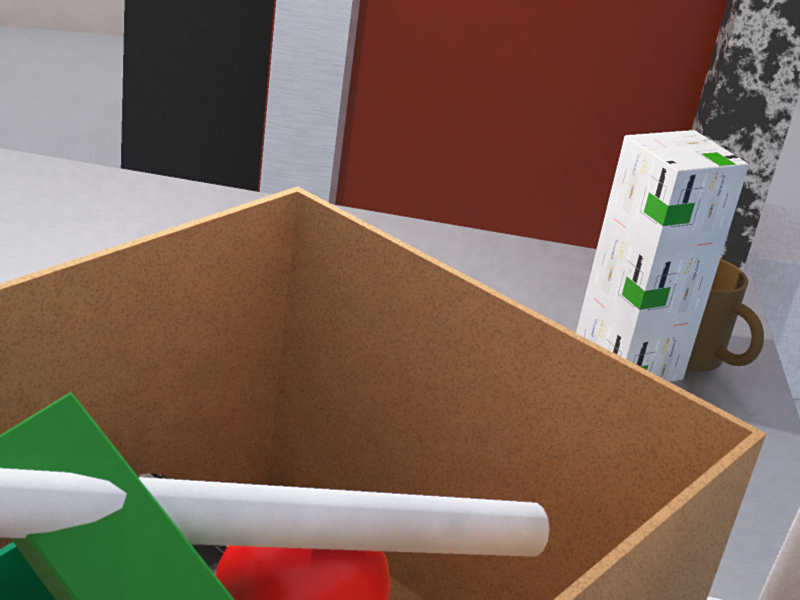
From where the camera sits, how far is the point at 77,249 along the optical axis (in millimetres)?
1038

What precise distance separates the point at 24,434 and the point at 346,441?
29.8cm

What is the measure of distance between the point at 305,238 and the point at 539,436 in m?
0.182

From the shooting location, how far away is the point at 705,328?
984mm

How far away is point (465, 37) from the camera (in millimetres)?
1961

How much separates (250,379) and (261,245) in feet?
0.305

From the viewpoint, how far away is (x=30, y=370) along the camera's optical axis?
588mm

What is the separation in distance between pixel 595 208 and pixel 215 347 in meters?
1.477

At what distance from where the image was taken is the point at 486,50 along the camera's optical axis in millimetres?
1968

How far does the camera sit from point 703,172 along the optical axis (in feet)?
2.868

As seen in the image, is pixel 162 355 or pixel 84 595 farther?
pixel 162 355

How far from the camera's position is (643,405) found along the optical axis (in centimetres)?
57.1

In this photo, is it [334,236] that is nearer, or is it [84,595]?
[84,595]

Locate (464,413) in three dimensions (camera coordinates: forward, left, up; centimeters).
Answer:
(65.2, -3.5, -6.2)

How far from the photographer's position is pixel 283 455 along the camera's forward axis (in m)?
0.772

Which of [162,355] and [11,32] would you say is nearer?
[162,355]

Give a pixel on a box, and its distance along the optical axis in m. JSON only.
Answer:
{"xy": [660, 248], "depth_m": 0.895}

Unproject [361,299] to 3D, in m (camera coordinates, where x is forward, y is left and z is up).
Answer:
(0.679, 0.022, 0.000)
